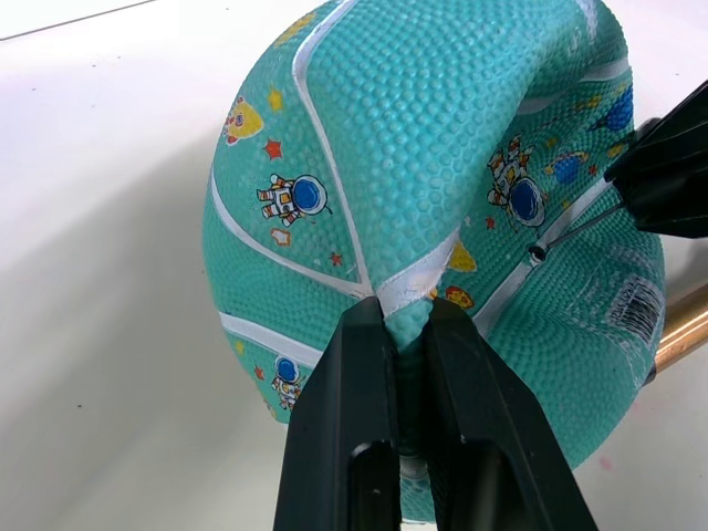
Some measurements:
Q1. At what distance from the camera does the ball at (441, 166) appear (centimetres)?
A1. approximately 7.9 cm

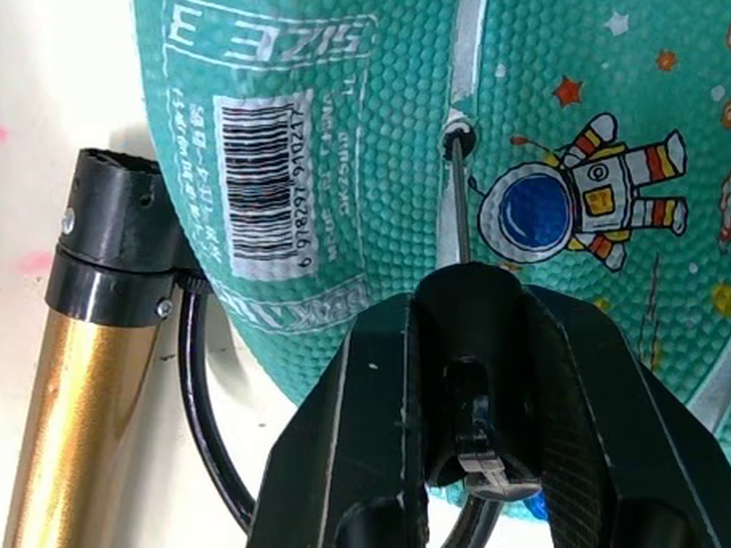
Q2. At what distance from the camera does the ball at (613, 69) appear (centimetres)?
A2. approximately 10.7 cm

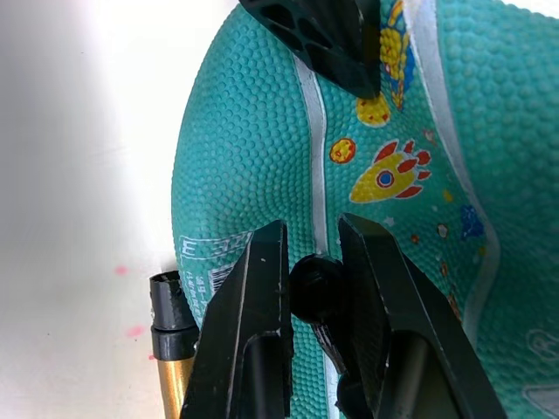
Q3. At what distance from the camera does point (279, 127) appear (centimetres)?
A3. approximately 10.5 cm

